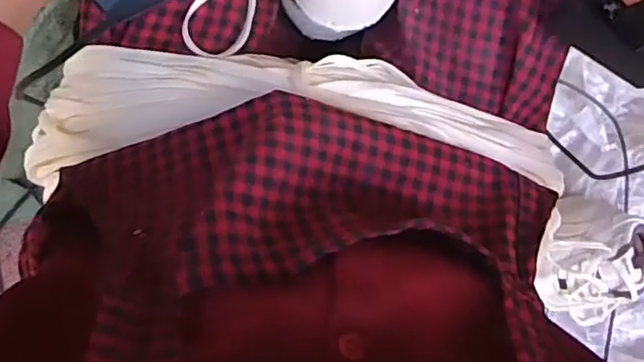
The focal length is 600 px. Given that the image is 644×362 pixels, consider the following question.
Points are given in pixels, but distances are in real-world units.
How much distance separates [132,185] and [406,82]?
18.7 centimetres

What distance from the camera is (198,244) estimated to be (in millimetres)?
259

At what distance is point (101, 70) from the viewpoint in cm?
37.4

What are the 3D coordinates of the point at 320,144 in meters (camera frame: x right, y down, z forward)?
(-0.001, -0.019, 0.314)

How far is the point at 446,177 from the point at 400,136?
0.035 meters

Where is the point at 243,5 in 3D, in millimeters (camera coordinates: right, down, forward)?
(-51, -115, 389)

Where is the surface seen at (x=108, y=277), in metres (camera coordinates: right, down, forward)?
(-0.087, 0.040, 0.244)

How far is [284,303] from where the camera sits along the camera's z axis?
248 millimetres

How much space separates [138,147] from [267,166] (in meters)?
0.090

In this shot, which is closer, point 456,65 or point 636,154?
point 456,65

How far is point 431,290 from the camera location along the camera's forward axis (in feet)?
0.888

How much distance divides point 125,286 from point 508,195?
0.215 metres

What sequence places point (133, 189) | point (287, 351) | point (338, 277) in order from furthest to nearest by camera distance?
point (133, 189)
point (338, 277)
point (287, 351)

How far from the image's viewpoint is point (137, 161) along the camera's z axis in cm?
33.2

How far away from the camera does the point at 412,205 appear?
0.339 m

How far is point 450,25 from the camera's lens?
38.8cm

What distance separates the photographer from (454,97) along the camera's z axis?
0.400 meters

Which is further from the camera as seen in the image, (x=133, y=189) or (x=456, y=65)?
(x=456, y=65)

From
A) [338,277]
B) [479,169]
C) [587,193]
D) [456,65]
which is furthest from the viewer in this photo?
[587,193]

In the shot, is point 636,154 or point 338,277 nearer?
point 338,277

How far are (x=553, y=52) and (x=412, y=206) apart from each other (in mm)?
142

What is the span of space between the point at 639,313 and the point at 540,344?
0.676 meters

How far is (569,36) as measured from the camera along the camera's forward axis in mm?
351
